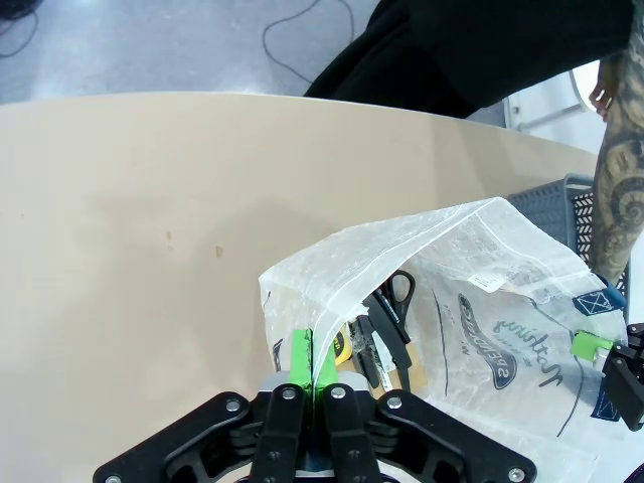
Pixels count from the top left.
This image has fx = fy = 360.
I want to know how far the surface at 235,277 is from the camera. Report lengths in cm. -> 40.8cm
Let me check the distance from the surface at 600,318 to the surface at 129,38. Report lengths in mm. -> 1635mm
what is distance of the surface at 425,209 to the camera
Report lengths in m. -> 0.495m
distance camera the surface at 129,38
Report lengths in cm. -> 117.6cm
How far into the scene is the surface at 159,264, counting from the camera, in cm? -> 38.1cm
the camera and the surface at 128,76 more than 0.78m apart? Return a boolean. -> true
